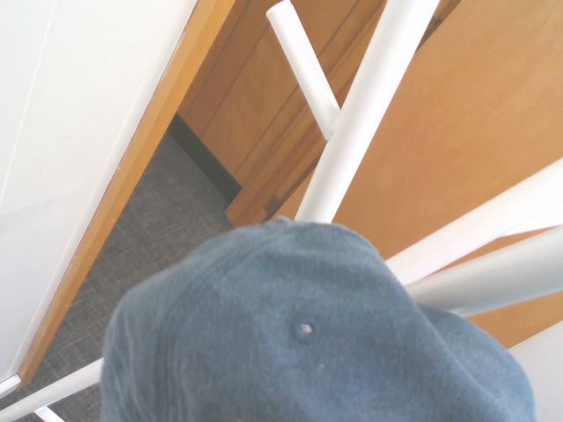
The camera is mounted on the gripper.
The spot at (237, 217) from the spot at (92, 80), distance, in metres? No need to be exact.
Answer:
roughly 2.04 m
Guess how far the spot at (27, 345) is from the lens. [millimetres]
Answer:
1352 mm.
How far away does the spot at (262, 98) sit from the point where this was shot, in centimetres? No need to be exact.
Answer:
That's 239 cm.
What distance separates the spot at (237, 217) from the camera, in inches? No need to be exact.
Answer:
It's roughly 105 in from the lens.
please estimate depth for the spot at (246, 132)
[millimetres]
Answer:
The camera is 2520 mm from the spot at (246, 132).
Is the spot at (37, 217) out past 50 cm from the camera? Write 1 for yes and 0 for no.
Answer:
1
